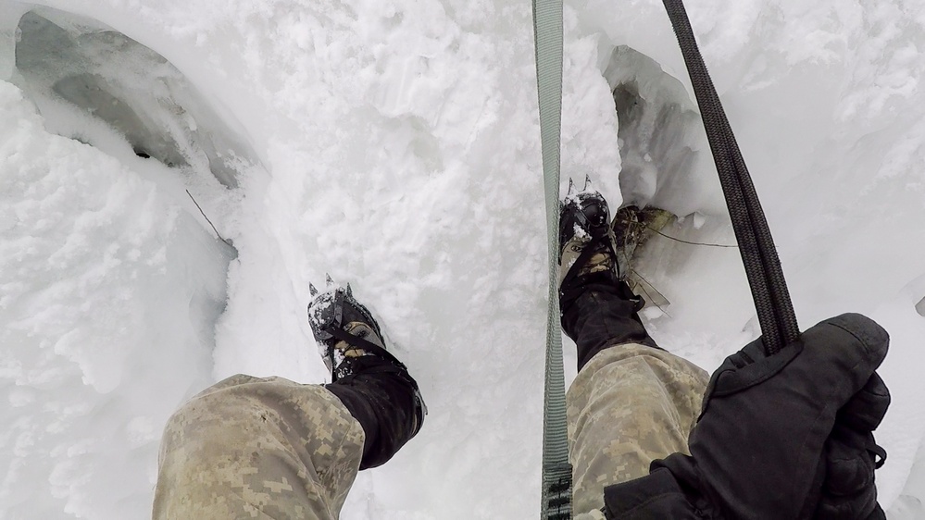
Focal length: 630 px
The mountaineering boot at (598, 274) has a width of 12.4 centimetres.
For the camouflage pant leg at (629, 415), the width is 23.4 centimetres.
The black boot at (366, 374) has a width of 11.9 centimetres.
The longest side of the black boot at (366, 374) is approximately 29.3 centimetres.
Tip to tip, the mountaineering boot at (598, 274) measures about 28.7 centimetres.
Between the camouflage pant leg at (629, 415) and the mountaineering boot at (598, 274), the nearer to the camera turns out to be the camouflage pant leg.
